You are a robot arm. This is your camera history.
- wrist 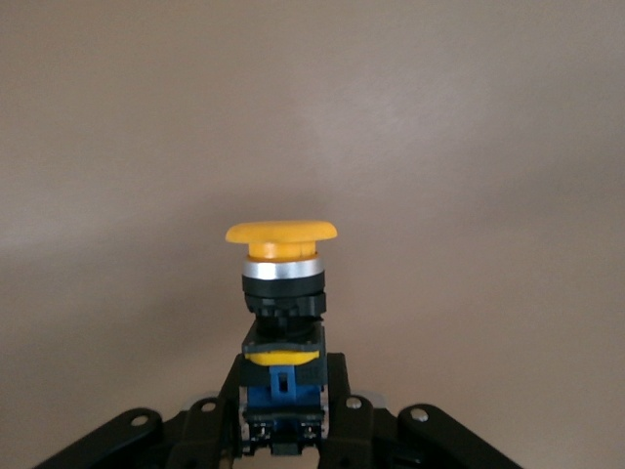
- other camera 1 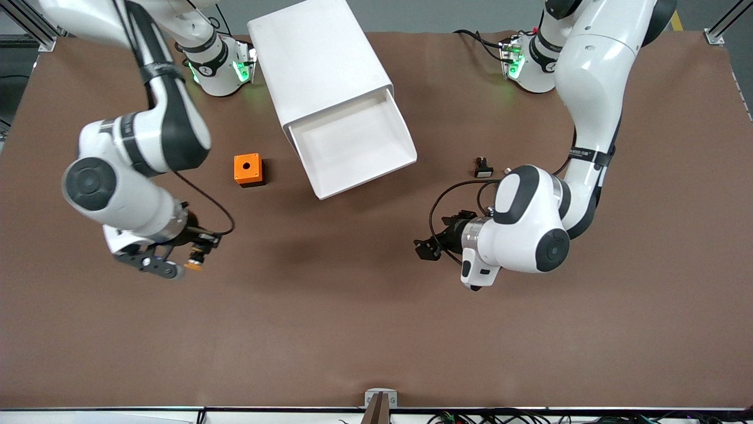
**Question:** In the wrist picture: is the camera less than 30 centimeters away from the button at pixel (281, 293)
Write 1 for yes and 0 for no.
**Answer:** 1

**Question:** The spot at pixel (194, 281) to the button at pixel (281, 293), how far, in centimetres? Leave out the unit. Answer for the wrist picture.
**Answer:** 28.9

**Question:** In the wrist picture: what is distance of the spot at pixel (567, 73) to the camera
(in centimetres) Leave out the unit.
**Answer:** 36.9

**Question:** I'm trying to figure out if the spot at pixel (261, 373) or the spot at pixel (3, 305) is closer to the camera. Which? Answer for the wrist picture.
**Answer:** spot at pixel (261, 373)

